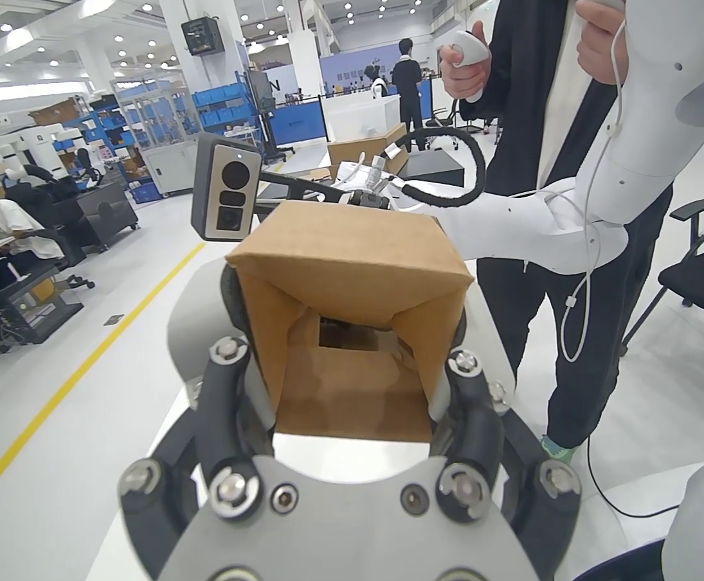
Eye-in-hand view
distant one of the point at column 333, row 125, the point at column 408, row 425:
The point at column 333, row 125.
deeper object, the point at column 141, row 366 vs the point at column 216, row 497:
The point at column 141, row 366.
z offset the point at column 174, row 376 from the point at column 548, row 477:
1582 millimeters.
